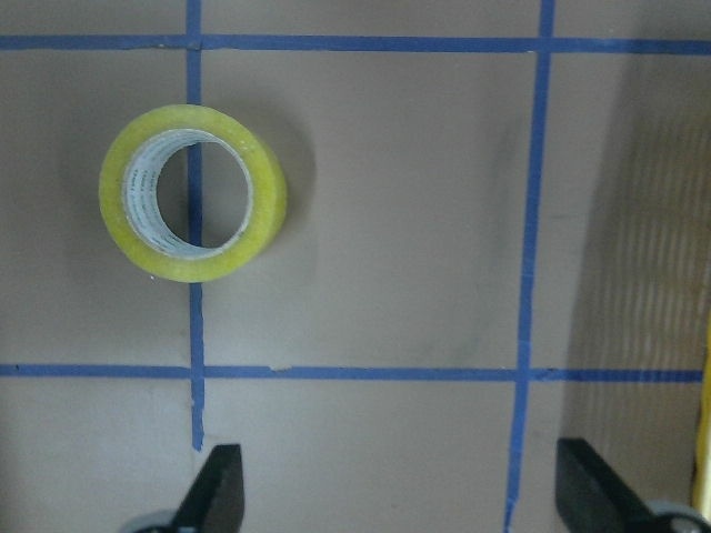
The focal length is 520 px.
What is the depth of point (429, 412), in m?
0.390
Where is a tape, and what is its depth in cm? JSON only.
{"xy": [147, 143], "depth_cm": 31.8}
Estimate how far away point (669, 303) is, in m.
0.378
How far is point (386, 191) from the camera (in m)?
0.368
